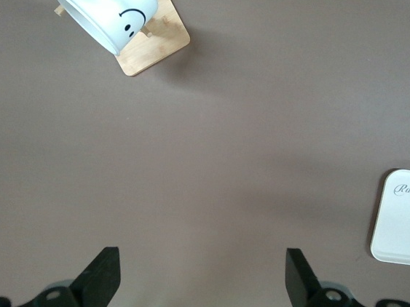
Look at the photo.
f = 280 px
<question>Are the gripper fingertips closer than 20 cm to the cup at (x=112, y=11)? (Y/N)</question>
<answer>N</answer>
